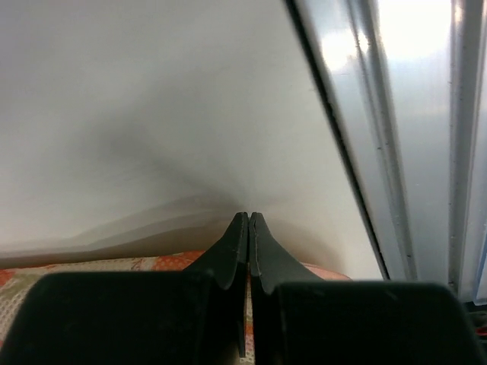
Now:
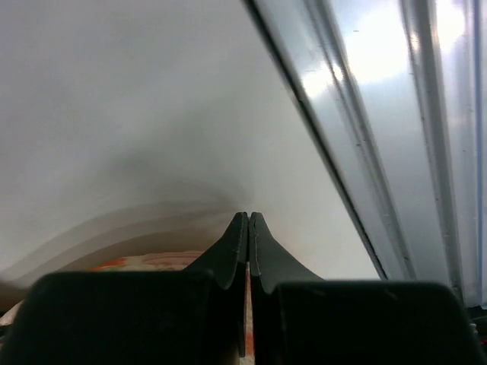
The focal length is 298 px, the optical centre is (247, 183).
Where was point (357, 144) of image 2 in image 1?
[378, 148]
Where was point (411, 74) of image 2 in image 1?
[448, 80]
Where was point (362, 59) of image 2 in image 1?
[399, 62]
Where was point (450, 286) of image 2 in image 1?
[447, 283]
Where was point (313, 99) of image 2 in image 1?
[341, 100]
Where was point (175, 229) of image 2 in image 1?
[184, 218]
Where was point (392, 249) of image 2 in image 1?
[397, 248]
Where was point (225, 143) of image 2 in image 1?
[244, 138]
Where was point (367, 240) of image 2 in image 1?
[374, 238]
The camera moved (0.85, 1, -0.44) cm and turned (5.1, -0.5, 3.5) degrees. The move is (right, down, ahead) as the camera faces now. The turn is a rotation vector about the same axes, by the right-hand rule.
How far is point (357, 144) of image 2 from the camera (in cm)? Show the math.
Same point in image 1: (378, 148)
Lens distortion: small
Without the rotation = (378, 148) rotated by (-5.1, 0.5, -3.5) degrees = (379, 167)
Parallax in y = 167 - 144 = 23 px
Pixels from centre = 167 - 183 = -16 px
Depth = (focal length * move down - pixels from centre * move ahead) / parallax = (298 * 1 - (-16) * (-0.44)) / 23 = (298 - 7.04) / 23 = 290.96 / 23 = 12.7 cm
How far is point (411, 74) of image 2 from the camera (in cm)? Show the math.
Same point in image 1: (448, 80)
Lens distortion: small
Without the rotation = (448, 80) rotated by (-5.1, 0.5, -3.5) degrees = (440, 97)
Parallax in x = 440 - 411 = 29 px
Pixels from centre = 440 - 247 = 193 px
Depth = (focal length * move right - pixels from centre * move ahead) / parallax = (298 * 0.85 - 193 * (-0.44)) / 29 = (253.3 - (-84.92)) / 29 = 338.22 / 29 = 11.7 cm
